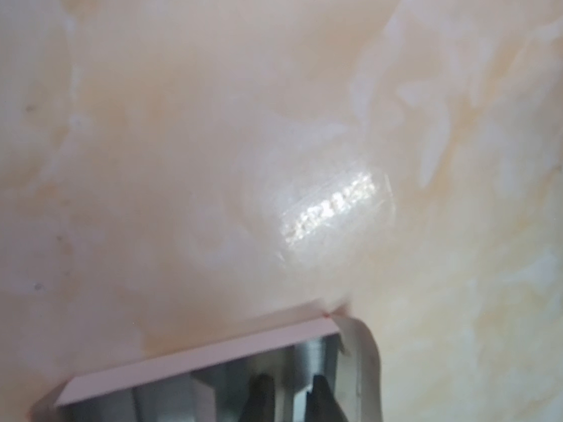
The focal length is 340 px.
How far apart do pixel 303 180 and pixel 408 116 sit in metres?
0.031

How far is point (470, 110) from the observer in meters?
0.088

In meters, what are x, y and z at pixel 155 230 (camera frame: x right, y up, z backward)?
(-0.029, -0.004, -0.078)

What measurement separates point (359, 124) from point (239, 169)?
3.1 cm

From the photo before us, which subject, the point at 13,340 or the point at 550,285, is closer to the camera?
the point at 13,340

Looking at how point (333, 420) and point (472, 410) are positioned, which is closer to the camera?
point (333, 420)

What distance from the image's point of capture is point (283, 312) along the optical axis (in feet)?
0.308

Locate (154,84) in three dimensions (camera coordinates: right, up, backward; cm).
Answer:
(-2.6, 2.4, -6.9)

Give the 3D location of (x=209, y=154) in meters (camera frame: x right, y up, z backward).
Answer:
(-0.016, 0.012, -0.076)

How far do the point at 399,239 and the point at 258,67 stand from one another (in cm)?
5.8

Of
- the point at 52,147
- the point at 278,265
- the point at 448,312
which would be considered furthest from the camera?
the point at 448,312

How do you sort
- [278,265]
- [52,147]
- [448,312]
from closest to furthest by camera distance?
[52,147] < [278,265] < [448,312]

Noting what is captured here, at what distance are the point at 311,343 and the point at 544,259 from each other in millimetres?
87

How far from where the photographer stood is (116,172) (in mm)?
72

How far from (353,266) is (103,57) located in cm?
7.5

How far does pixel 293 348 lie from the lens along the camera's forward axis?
9.1cm

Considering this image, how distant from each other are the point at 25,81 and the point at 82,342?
55mm

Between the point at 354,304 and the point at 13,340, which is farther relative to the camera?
the point at 354,304

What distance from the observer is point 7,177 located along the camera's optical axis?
0.222 ft

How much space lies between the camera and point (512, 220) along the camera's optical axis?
105 mm

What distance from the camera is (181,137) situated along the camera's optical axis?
0.240 ft

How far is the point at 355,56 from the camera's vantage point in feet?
0.251

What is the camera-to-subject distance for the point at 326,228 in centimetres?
8.9
